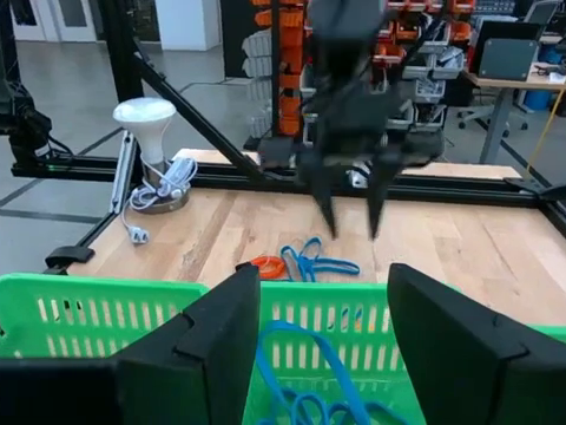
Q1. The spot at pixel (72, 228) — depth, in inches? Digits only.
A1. 83

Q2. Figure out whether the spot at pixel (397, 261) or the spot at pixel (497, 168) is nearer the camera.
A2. spot at pixel (397, 261)

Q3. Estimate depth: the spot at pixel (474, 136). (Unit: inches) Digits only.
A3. 132

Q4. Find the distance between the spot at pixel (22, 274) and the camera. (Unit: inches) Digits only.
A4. 8

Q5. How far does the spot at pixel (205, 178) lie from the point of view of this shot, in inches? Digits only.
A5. 28

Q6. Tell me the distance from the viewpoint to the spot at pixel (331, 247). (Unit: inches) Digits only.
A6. 22

